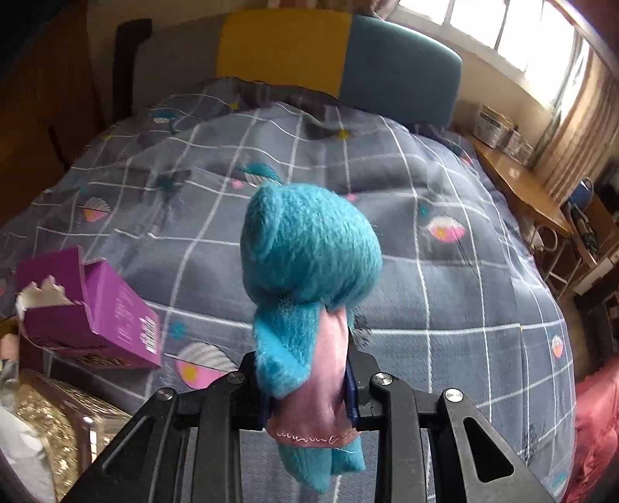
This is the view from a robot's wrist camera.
<question>Taking depth into account, what's the distance between pixel (187,401) and pixel (284,96)?
A. 28 inches
B. 14 inches
C. 55 inches
D. 7 inches</question>
<answer>A</answer>
<question>What's the distance between pixel (451,280) and pixel (316,67)?
A. 45 inches
B. 26 inches
C. 79 inches</question>
<answer>B</answer>
<question>Determine the distance from pixel (344,249) to pixel (127,406).
A. 3 inches
B. 2 inches
C. 11 inches
D. 6 inches</question>
<answer>C</answer>
<question>Is pixel (451,280) nearer the camera than pixel (207,332), or is it the reverse?
A. pixel (451,280)
B. pixel (207,332)</question>
<answer>B</answer>
<question>Pixel (187,401) and pixel (316,67): how much farther off is the second one?
A. 8 inches
B. 17 inches</question>
<answer>B</answer>
<question>What's the z-distance of pixel (127,406) from the camera?
A. 20 inches
B. 11 inches
C. 7 inches
D. 4 inches</question>
<answer>C</answer>
<question>Give me the depth of pixel (284,96).
A. 21 inches
B. 38 inches
C. 69 inches</question>
<answer>A</answer>
<question>Tell me the distance from the viewpoint to pixel (344,249).
A. 3 inches
B. 2 inches</question>
<answer>A</answer>
